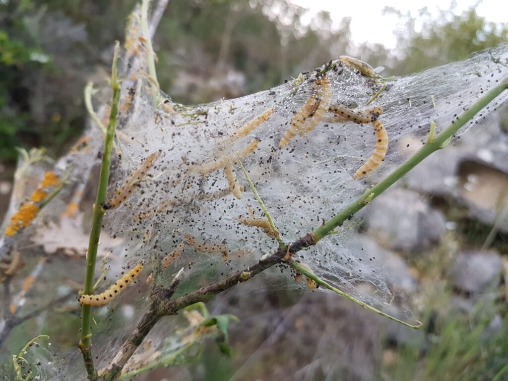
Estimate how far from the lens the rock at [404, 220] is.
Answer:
89.7 centimetres.
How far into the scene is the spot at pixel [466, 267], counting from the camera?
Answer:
82.7 centimetres.
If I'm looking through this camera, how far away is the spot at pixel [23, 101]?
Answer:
95.8 centimetres.
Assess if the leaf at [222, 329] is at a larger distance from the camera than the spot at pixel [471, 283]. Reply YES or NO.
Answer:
NO.
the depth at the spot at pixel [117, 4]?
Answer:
106.8 centimetres.
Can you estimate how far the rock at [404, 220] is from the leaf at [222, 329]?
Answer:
77.5 centimetres.
